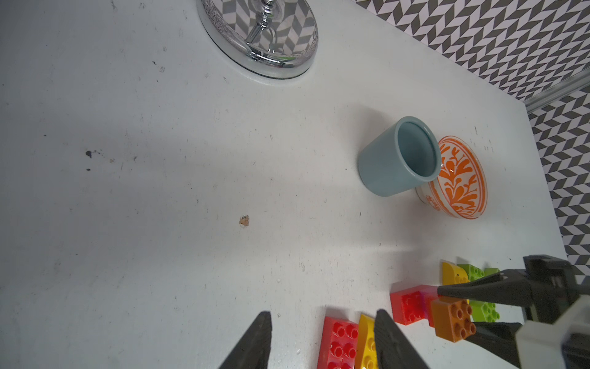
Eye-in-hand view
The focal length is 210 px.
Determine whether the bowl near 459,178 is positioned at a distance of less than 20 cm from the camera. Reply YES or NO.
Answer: NO
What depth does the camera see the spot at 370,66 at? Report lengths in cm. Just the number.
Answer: 35.8
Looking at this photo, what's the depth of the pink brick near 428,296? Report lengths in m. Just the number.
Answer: 0.252
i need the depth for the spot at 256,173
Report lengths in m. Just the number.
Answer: 0.228
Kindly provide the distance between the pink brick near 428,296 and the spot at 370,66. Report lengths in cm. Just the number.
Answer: 34.5
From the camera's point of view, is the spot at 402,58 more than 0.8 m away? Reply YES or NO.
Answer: NO
